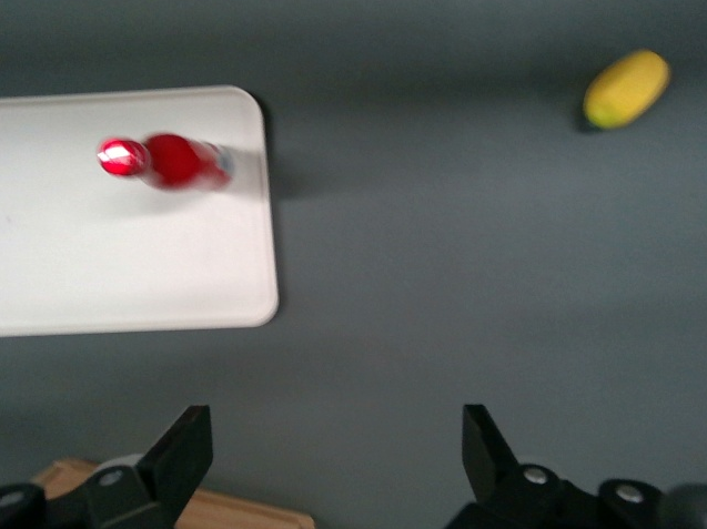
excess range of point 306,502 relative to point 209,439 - 416 mm
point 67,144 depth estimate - 484 mm
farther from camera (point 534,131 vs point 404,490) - point 404,490
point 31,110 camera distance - 478 mm
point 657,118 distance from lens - 477 mm
